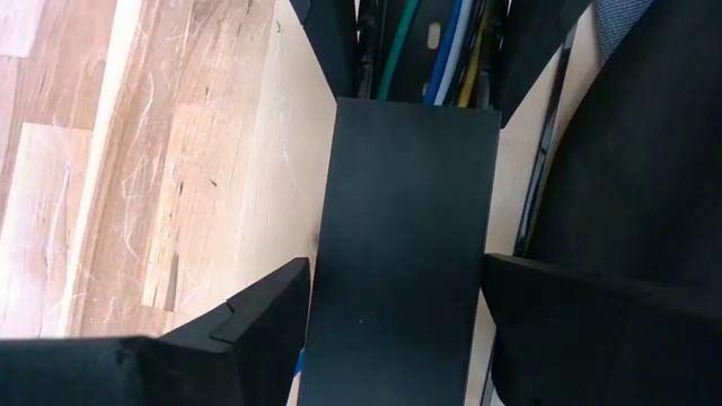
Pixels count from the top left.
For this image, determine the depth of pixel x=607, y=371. Somewhere near 2.4 in.
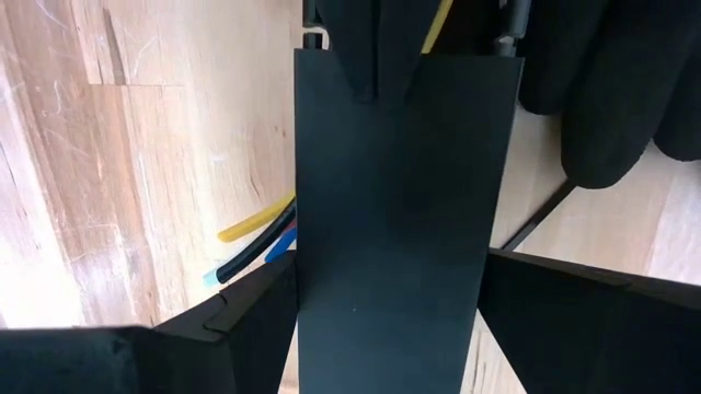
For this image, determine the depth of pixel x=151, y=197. Somewhere near 6.1 in.
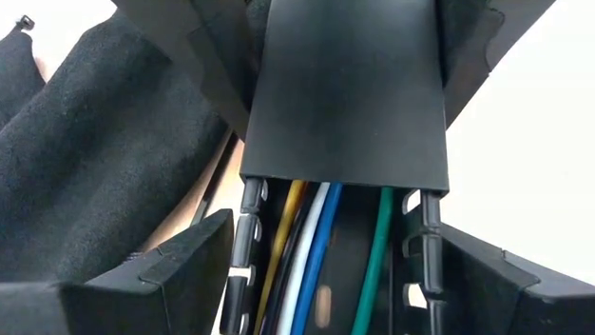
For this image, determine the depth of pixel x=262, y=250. Somewhere near 3.6 in.
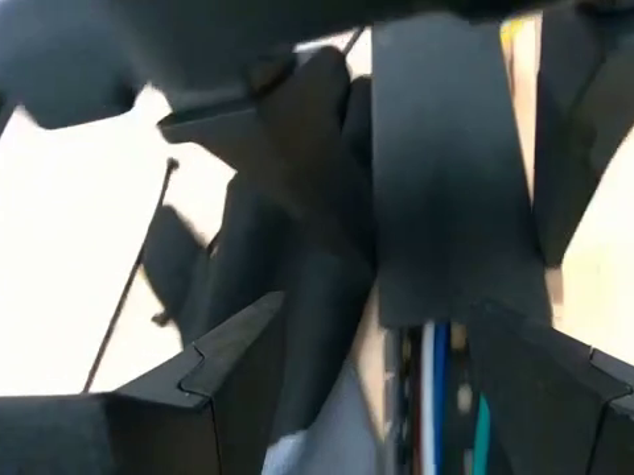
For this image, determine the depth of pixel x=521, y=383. Somewhere near 3.1 in.
